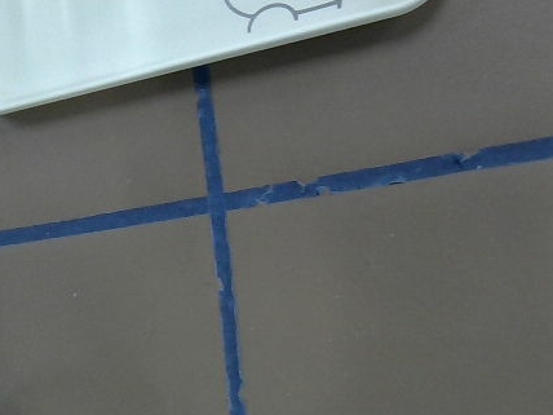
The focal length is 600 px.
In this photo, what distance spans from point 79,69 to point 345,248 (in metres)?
0.194

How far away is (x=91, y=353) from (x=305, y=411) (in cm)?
13.6

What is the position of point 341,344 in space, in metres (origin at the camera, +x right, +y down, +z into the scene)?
(0.033, 0.070, 0.302)

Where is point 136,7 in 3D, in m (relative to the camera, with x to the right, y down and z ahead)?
(-0.081, -0.116, 0.354)

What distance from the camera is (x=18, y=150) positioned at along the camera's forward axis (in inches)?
15.04

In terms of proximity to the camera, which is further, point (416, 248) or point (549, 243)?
point (416, 248)

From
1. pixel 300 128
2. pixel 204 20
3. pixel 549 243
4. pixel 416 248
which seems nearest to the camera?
pixel 549 243

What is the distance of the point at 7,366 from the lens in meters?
0.377

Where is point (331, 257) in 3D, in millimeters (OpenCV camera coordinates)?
(28, 26, 307)

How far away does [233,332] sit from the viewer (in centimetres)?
32.4

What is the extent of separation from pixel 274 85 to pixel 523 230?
0.481ft

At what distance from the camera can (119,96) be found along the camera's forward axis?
0.357 metres

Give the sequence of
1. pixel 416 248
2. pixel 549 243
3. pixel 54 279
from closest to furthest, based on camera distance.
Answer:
1. pixel 549 243
2. pixel 416 248
3. pixel 54 279

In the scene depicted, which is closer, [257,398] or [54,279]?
[257,398]

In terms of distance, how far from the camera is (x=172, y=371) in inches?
13.21

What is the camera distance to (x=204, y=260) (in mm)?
332

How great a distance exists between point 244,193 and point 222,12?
10.0 centimetres

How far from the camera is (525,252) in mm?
274

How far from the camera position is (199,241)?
13.15 inches

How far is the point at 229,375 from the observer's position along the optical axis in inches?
12.73

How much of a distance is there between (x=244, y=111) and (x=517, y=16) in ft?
0.471

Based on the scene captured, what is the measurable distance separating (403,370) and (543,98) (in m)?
0.145
